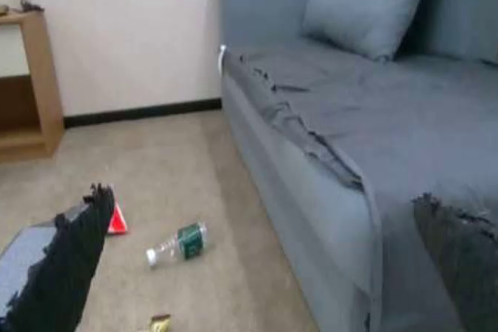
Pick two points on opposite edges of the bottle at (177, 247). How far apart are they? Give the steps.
Actual span ≈ 16.5 cm
Edges: (146, 260), (206, 235)
Span in pixels = sqrt((206 - 146)^2 + (260 - 235)^2) = 65 px
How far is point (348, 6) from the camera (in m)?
1.290
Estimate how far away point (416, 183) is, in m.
0.532
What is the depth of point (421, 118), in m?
0.753
